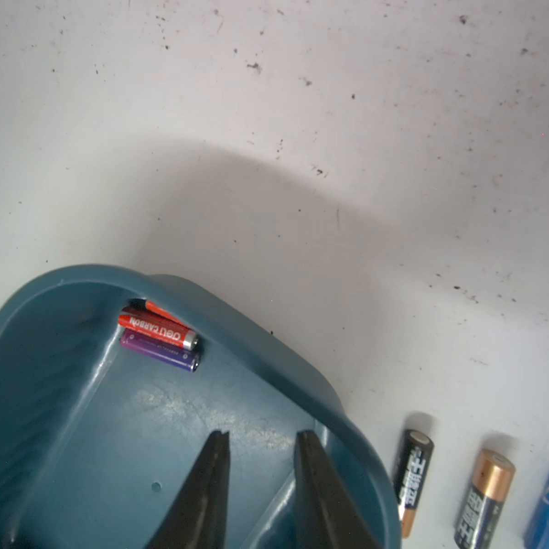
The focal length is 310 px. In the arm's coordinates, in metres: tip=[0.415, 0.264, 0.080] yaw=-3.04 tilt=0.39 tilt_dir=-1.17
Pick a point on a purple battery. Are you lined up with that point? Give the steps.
Purple battery: pixel (136, 341)
Spot straight below the gripper: (272, 361)
Offset right in the image ≈ -0.072 m
Offset up in the image ≈ 0.010 m
Image right, in the arm's axes = (cos(yaw), sin(yaw)) = (cos(-3.04), sin(-3.04)) = (-0.995, -0.101)
Image up, in the arm's axes = (-sin(yaw), cos(yaw)) = (0.101, -0.995)
Move = offset right × image right + offset up × image up = -0.072 × (-0.995, -0.101) + 0.010 × (0.101, -0.995) = (0.073, -0.003) m
Target = tip + move = (0.415, 0.264) + (0.073, -0.003) = (0.488, 0.261) m
Distance to move = √(0.073² + (-0.003)²) = 0.073 m
Lined up (within 0.02 m)? 0.073 ≥ 0.02, so no
